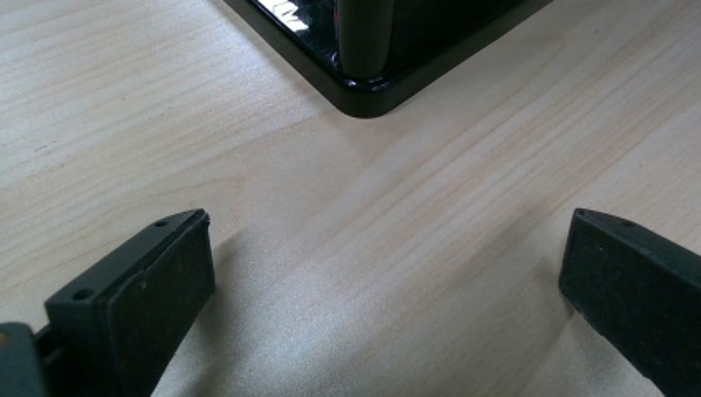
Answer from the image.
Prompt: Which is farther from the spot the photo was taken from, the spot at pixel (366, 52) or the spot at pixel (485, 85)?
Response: spot at pixel (485, 85)

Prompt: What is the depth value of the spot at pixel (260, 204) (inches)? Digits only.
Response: 4.3

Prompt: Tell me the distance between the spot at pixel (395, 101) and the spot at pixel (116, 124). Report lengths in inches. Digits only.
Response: 3.8

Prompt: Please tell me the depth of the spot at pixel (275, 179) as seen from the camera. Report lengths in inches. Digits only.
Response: 4.4

